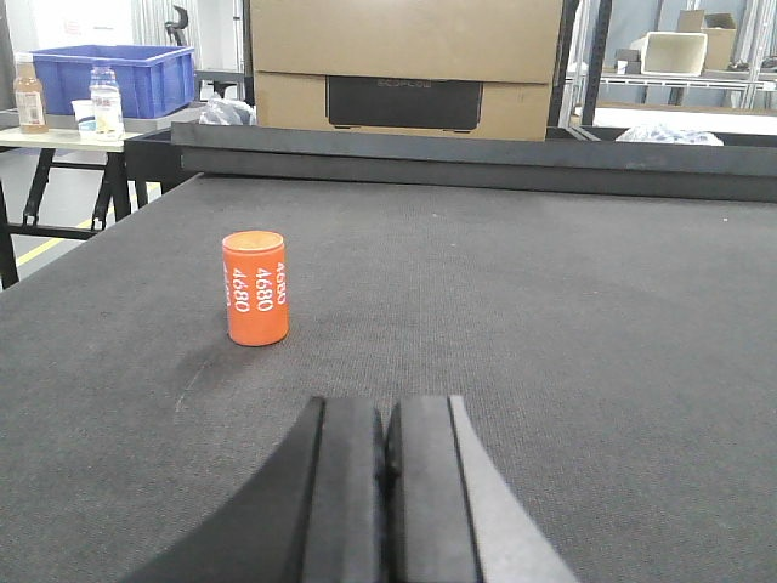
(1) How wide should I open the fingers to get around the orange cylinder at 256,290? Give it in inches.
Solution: Around 1.8 inches.
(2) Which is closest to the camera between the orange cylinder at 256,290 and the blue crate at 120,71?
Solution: The orange cylinder.
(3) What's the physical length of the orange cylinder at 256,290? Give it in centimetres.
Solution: Around 8.9 centimetres.
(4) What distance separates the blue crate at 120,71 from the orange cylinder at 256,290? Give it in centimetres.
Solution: Around 127.8 centimetres.
